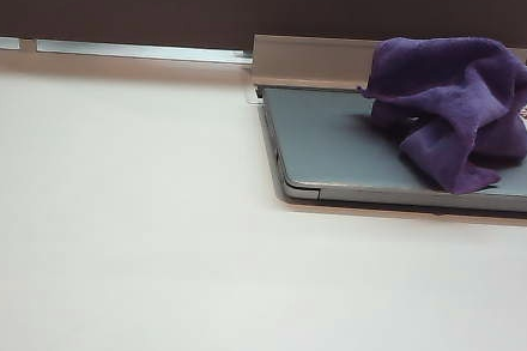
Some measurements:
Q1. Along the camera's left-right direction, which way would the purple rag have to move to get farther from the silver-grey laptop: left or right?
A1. Right.

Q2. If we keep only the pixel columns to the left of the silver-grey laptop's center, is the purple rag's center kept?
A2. No.

